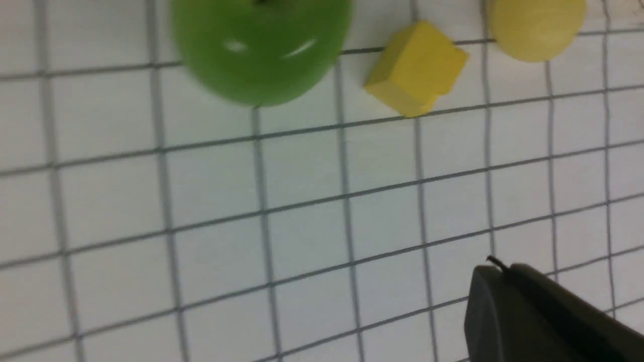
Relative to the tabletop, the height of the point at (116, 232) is 0 cm.
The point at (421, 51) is 3 cm above the tabletop.
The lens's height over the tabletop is 25 cm.
